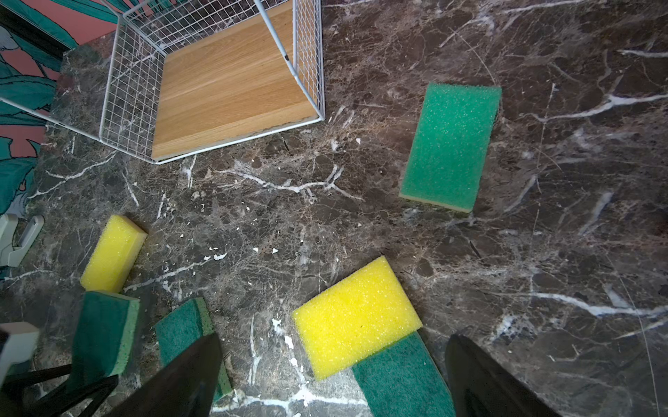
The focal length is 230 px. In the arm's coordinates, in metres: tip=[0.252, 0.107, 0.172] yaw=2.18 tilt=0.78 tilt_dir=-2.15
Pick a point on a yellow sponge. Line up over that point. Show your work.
Yellow sponge: at (360, 316)
Going straight down, the gripper lands at: (379, 308)
Error right in the picture ≈ -0.020 m
Error up in the picture ≈ -0.007 m
Picture right, in the arm's axes = (cos(yaw), sin(yaw)) = (cos(2.18), sin(2.18)) = (-0.572, 0.820)
Picture up, in the arm's axes = (-sin(yaw), cos(yaw)) = (-0.820, -0.572)
Move = error right · picture right + error up · picture up = -0.020 · (-0.572, 0.820) + (-0.007) · (-0.820, -0.572) = (0.017, -0.012) m
New position = tip + move = (0.252, 0.107) + (0.017, -0.012) = (0.269, 0.095) m
Length of the move = √(0.017² + (-0.012)²) = 0.021 m
Lined up before the move (within 0.02 m)? 0.021 ≥ 0.02, so no
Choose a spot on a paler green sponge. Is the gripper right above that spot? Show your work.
Paler green sponge: at (186, 325)
Going straight down, the gripper lands at: (379, 308)
Error right in the picture ≈ -0.242 m
Error up in the picture ≈ -0.025 m
Picture right, in the arm's axes = (cos(yaw), sin(yaw)) = (cos(2.18), sin(2.18)) = (-0.572, 0.820)
Picture up, in the arm's axes = (-sin(yaw), cos(yaw)) = (-0.820, -0.572)
Move = error right · picture right + error up · picture up = -0.242 · (-0.572, 0.820) + (-0.025) · (-0.820, -0.572) = (0.159, -0.184) m
New position = tip + move = (0.252, 0.107) + (0.159, -0.184) = (0.411, -0.077) m
Length of the move = √(0.159² + (-0.184)²) = 0.243 m
Lined up (within 0.02 m)? 0.243 ≥ 0.02, so no
